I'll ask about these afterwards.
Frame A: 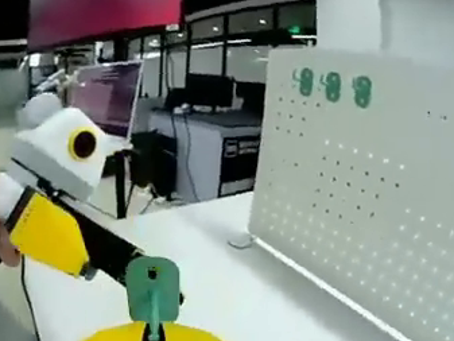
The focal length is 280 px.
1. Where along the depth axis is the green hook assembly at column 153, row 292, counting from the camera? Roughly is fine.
12 cm
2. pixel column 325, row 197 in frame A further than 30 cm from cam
yes
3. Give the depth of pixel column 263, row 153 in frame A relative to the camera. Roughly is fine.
54 cm
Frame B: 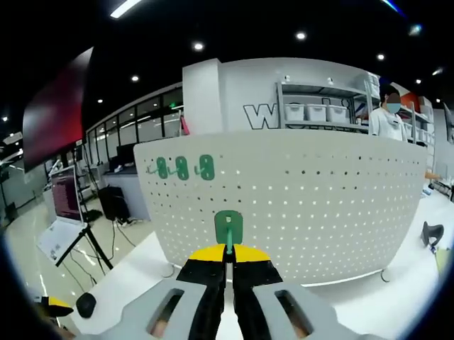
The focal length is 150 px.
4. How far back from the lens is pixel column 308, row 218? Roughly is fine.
23 cm
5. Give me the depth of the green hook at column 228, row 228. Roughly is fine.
13 cm
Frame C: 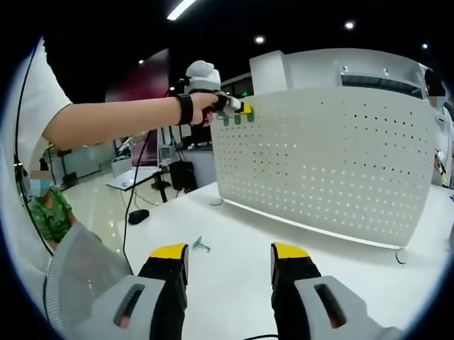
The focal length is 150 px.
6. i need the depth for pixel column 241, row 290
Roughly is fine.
23 cm
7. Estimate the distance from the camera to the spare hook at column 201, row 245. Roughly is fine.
36 cm
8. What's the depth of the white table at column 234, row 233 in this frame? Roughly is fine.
40 cm
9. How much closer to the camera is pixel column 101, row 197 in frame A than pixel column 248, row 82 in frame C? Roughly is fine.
88 cm
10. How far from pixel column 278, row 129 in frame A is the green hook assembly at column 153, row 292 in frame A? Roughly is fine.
42 cm
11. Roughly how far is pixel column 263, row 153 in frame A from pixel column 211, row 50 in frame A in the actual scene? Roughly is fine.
472 cm
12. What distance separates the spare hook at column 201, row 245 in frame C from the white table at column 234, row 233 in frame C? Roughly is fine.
10 cm
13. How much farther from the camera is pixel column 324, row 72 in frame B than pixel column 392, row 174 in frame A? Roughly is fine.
150 cm
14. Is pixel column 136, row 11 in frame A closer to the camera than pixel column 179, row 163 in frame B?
no
